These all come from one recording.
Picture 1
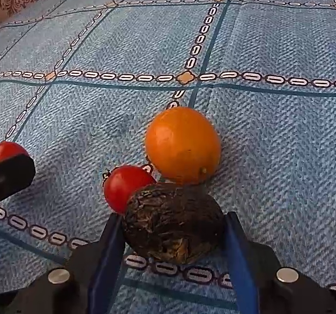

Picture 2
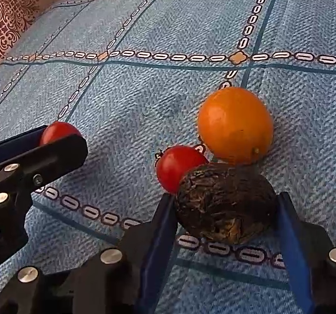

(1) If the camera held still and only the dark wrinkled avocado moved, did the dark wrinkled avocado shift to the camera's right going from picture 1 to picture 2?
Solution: yes
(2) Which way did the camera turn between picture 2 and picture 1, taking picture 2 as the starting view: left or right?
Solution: right
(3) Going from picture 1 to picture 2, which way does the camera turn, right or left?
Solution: left
